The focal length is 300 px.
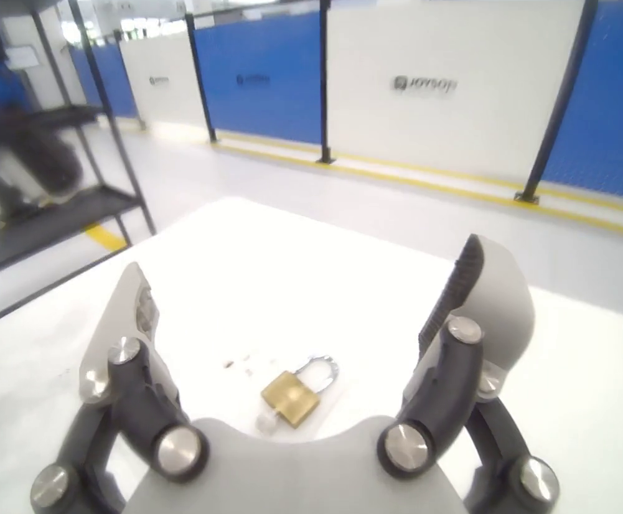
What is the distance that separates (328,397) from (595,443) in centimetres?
23.4

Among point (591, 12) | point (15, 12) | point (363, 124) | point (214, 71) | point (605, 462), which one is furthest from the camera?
point (214, 71)

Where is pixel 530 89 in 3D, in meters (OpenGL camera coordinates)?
(1.193, 0.911, -1.574)

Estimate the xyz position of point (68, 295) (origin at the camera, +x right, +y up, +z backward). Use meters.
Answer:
(-0.353, -0.057, -0.413)

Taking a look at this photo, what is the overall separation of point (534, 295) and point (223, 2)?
5568 millimetres

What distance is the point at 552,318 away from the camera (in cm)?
35.3

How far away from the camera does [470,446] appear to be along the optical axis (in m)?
0.252

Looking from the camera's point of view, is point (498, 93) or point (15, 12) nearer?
point (15, 12)

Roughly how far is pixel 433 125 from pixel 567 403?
206.3 centimetres

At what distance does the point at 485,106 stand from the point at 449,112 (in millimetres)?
209

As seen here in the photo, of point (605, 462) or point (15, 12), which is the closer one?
point (605, 462)

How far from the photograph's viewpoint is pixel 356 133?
92.54 inches

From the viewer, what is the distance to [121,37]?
3.238 m

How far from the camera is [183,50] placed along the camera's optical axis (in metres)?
2.894

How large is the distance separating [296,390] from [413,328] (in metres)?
0.155

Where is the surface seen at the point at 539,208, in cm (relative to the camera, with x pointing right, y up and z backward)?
(130.2, 27.6, -170.0)

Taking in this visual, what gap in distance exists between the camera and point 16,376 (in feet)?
1.015

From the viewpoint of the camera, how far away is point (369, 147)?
2.354 metres

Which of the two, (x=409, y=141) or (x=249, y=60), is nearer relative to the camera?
(x=409, y=141)

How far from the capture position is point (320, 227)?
540 mm

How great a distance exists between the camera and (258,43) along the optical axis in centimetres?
245.3

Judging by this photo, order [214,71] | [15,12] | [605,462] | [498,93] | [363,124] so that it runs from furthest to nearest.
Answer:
[214,71]
[363,124]
[498,93]
[15,12]
[605,462]

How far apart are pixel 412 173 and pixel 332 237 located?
1.909 m
